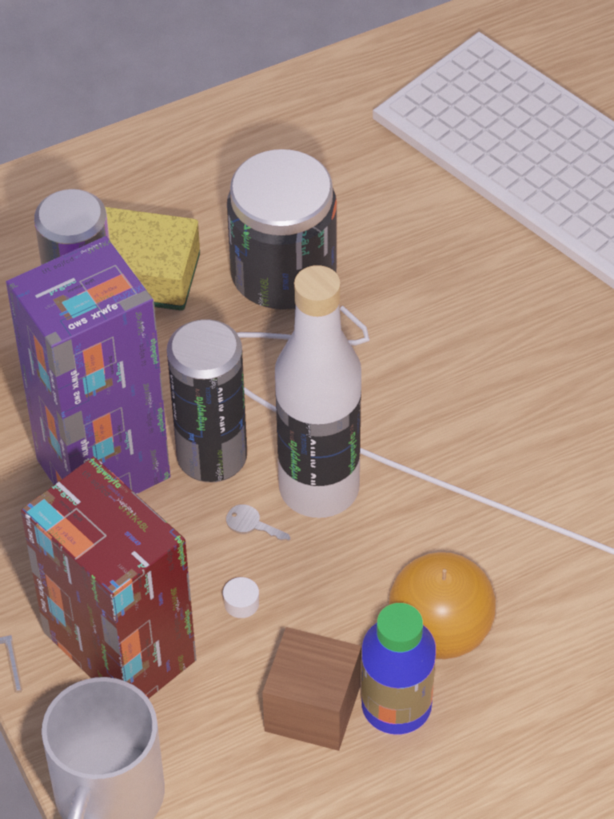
Question: Which one is deeper in the image, the can at (208, 400) or pixel (26, 810)?
Answer: pixel (26, 810)

Question: How far is the box at (110, 580) from me, looking through this camera?
Answer: 1.50 m

Question: The jar at (280, 225) is how far from the camera?
Answer: 1.75 m

